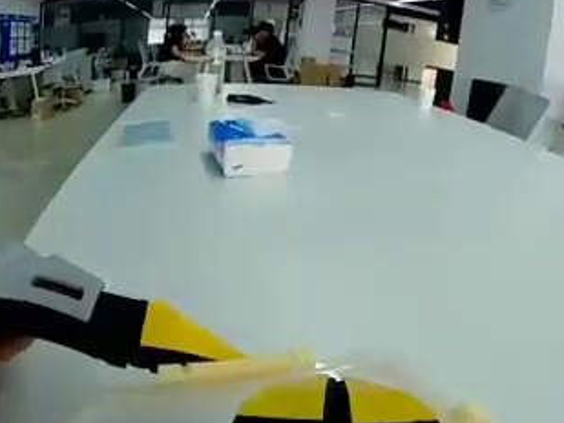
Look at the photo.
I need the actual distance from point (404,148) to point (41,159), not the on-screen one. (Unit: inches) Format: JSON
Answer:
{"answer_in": 130.8}
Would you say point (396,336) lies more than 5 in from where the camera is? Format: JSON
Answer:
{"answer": true}
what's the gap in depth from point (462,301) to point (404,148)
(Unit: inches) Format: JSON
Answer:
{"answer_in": 18.4}
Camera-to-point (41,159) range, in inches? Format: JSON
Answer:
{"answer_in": 117.3}
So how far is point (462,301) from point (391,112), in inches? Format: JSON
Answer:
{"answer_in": 39.5}
